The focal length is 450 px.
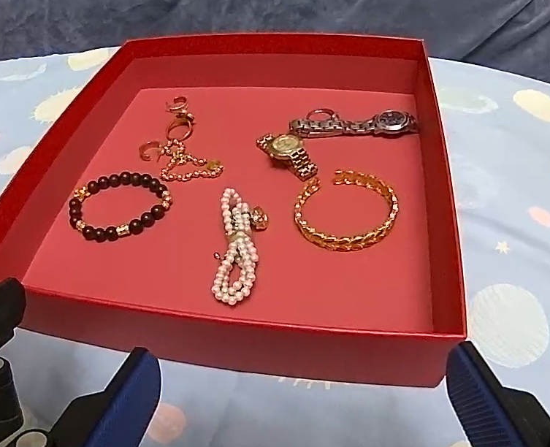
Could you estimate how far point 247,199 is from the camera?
0.273 m

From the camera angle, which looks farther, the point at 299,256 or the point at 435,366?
the point at 299,256

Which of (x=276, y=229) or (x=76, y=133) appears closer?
(x=276, y=229)

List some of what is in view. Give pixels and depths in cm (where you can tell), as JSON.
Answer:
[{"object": "gold bangle", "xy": [348, 209]}, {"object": "gold watch", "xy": [289, 155], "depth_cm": 27.6}, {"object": "dark bead bracelet", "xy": [119, 207]}, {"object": "pearl bracelet", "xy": [238, 250]}, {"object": "red open box", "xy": [227, 348], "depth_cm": 18.2}, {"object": "silver watch", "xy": [358, 123], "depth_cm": 30.9}]

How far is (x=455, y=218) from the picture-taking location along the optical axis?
186 mm

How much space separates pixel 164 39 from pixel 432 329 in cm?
29.4

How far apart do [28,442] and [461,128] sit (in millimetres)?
321

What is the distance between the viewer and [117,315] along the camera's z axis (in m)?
0.179

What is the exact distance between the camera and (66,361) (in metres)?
0.206

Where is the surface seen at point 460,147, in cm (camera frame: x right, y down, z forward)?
(12.9, -5.4, 29.3)

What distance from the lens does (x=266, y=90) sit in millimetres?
354

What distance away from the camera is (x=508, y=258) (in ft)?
0.748

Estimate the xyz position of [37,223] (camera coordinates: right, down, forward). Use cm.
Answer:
(-15.0, 0.0, 25.6)

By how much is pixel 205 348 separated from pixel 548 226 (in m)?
0.212

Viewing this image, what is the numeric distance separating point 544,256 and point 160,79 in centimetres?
32.5

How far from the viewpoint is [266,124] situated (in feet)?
1.060

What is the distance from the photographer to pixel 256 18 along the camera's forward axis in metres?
0.783

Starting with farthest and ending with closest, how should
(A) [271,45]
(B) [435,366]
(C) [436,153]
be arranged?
(A) [271,45]
(C) [436,153]
(B) [435,366]
